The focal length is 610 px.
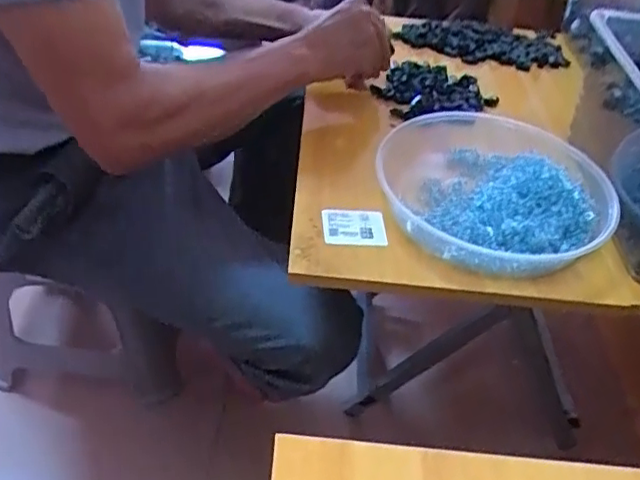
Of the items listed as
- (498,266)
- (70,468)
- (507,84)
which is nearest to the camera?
(498,266)

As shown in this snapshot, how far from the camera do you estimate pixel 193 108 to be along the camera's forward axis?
0.581 metres

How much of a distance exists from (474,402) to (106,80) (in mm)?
1152

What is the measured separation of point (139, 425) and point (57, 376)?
163 mm

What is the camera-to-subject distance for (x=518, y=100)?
37.75 inches

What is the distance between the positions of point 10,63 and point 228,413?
2.233 feet

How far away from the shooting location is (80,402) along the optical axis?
0.991 metres

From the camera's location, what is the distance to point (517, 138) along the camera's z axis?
712 millimetres

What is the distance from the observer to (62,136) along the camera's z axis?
65.8 centimetres

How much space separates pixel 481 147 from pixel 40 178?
0.496 m

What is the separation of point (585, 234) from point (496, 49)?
18.34 inches

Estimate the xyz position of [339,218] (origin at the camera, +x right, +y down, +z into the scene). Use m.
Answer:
(0.019, -0.021, 0.608)

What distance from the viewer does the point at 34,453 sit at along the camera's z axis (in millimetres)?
1021

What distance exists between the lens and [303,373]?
66.3cm

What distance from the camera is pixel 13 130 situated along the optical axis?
2.098 feet

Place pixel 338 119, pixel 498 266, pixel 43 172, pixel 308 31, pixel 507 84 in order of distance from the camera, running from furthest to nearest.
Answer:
pixel 507 84 > pixel 338 119 > pixel 308 31 > pixel 43 172 > pixel 498 266

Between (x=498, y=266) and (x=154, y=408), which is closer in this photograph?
(x=498, y=266)

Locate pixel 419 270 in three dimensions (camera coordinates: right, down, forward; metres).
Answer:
(0.087, 0.027, 0.538)

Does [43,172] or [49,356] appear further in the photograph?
[49,356]

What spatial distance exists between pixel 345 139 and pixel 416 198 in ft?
0.736

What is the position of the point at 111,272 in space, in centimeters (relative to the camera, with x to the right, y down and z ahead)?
(-28.2, 4.4, 81.3)

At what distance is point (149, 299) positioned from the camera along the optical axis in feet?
2.823
